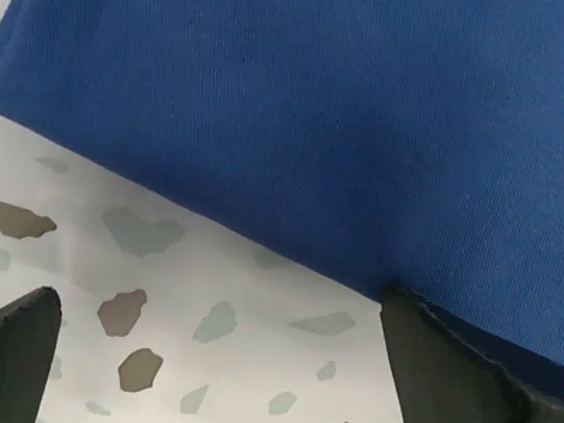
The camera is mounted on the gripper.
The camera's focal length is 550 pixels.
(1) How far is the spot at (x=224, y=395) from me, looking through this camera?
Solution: 17.6 cm
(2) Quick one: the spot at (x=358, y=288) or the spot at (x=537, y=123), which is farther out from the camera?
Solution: The spot at (x=358, y=288)
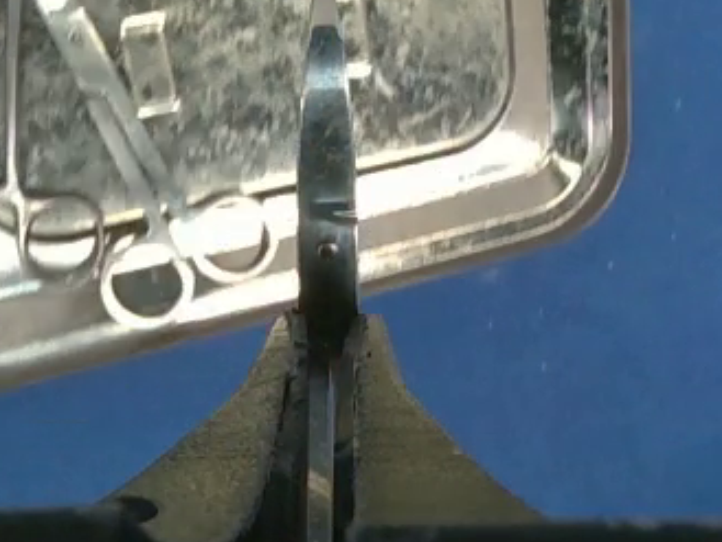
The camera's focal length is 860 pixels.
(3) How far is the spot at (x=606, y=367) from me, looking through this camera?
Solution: 33.4 cm
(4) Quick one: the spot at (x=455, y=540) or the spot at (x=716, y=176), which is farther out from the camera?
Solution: The spot at (x=716, y=176)
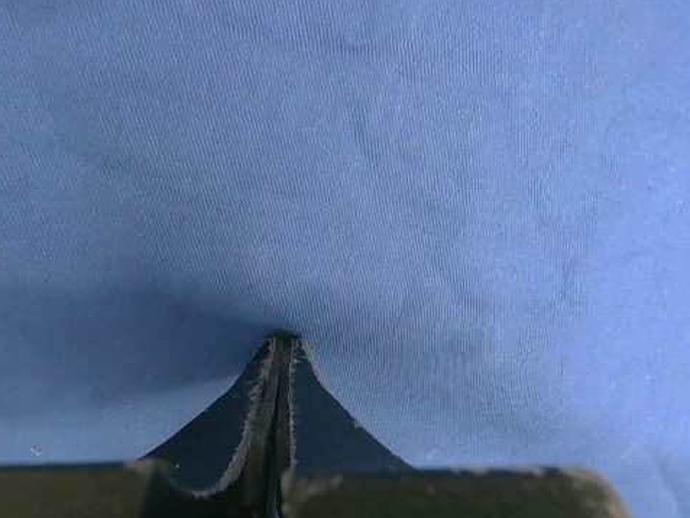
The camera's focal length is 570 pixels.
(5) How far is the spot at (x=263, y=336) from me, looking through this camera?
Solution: 14.1 cm
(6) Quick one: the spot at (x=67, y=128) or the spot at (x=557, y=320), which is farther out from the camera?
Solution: The spot at (x=557, y=320)
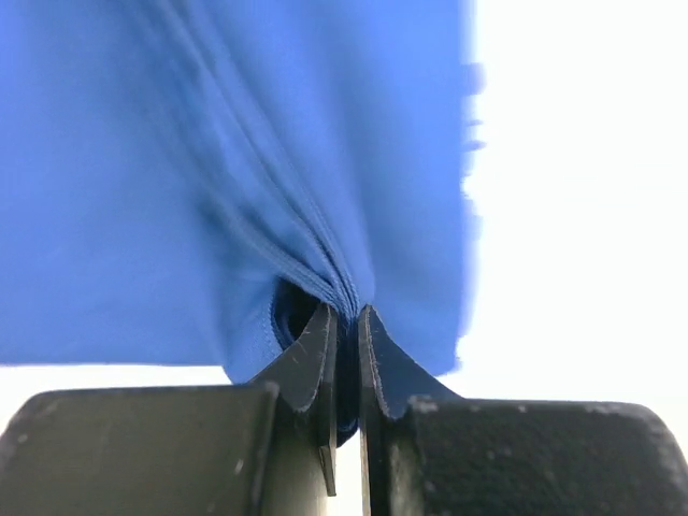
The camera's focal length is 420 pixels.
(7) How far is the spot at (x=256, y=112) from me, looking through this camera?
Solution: 19.1 cm
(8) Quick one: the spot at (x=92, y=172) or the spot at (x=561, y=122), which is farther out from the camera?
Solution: The spot at (x=561, y=122)
